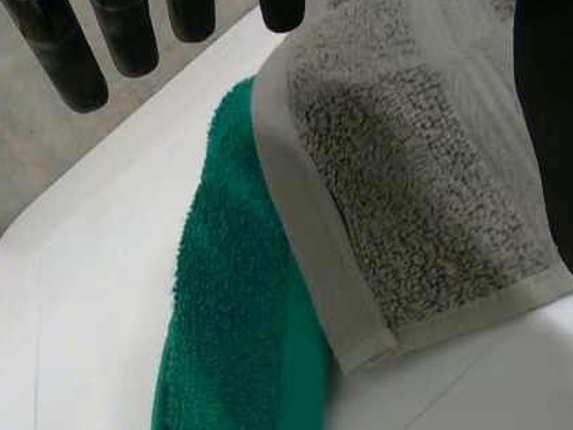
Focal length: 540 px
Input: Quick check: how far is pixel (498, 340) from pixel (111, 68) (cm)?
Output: 55.5
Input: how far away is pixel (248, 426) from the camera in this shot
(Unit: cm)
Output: 15.8
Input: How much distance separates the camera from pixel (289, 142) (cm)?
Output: 19.5
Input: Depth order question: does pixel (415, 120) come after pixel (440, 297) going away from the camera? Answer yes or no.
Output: yes
